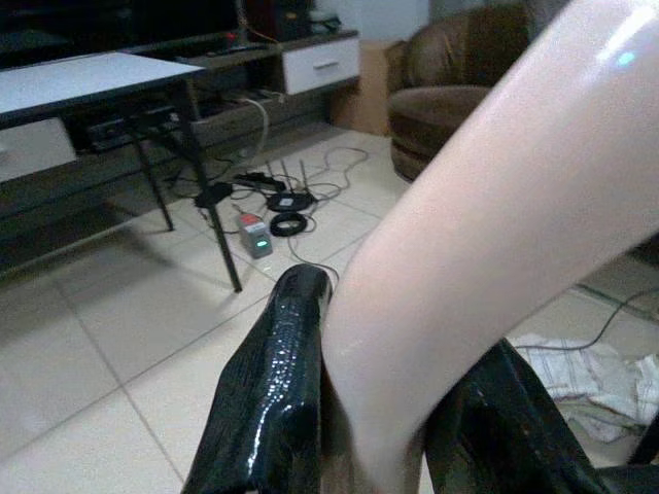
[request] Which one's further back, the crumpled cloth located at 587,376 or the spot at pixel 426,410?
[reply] the crumpled cloth located at 587,376
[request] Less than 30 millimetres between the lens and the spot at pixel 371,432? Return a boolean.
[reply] false
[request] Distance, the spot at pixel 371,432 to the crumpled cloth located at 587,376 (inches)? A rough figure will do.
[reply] 40 inches
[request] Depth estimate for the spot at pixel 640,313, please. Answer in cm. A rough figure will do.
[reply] 101 centimetres
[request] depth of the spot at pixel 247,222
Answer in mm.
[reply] 1359 millimetres
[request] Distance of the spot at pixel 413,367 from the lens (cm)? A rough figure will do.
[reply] 6 centimetres
